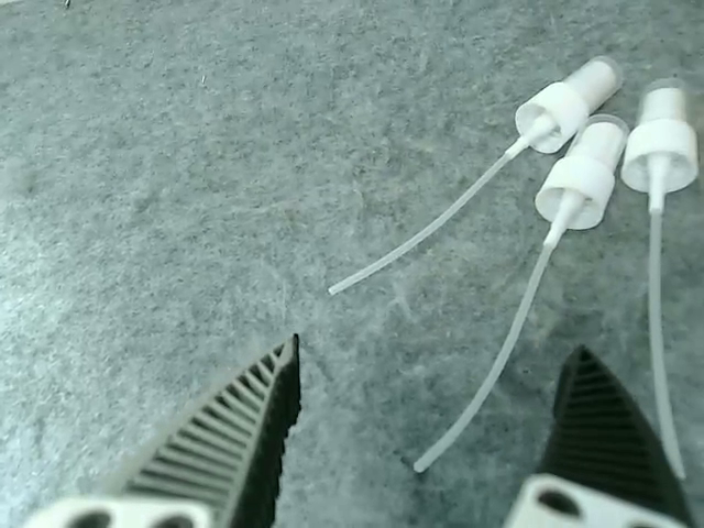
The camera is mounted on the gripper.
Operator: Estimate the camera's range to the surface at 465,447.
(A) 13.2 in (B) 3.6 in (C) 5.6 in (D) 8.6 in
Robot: C
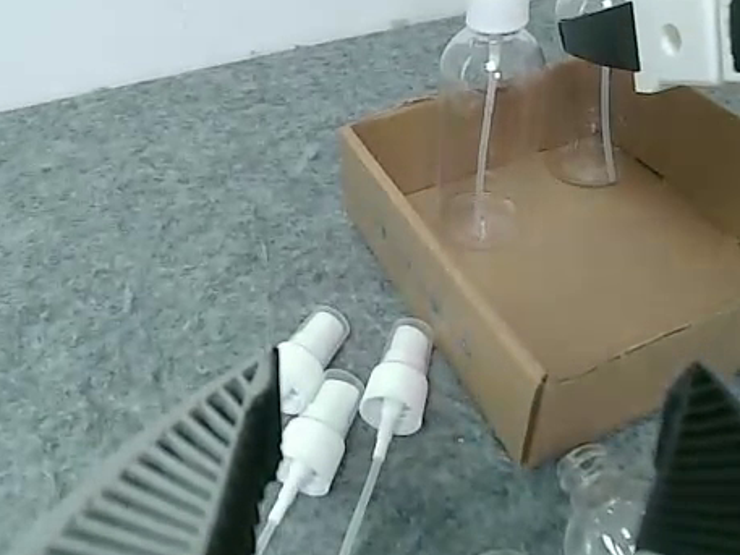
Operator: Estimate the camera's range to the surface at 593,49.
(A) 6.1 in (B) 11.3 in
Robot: B
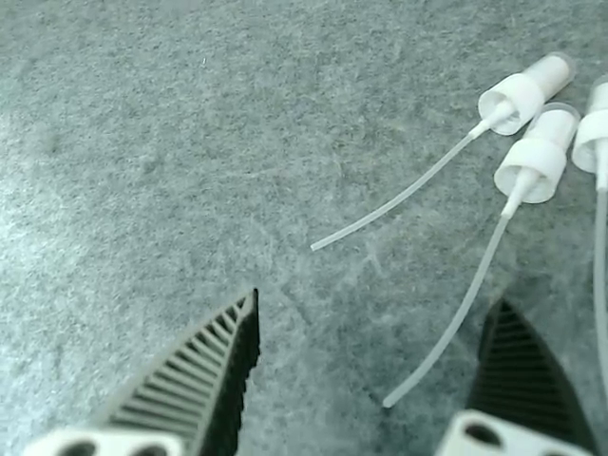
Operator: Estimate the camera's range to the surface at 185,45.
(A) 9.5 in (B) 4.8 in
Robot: A
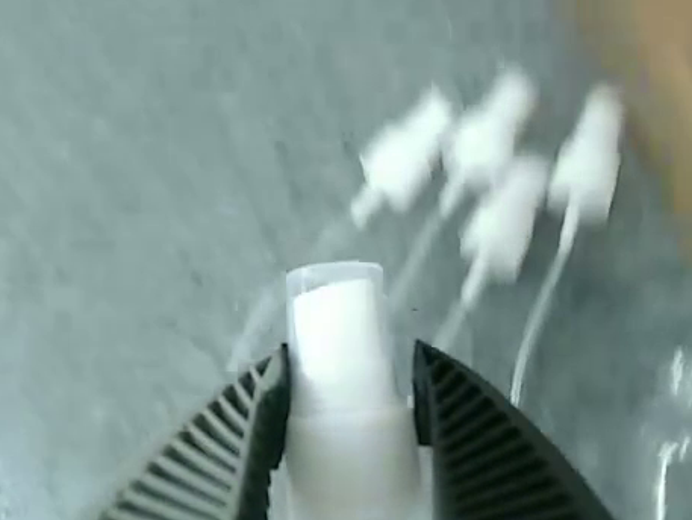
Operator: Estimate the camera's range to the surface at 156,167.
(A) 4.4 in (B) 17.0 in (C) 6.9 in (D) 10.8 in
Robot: D
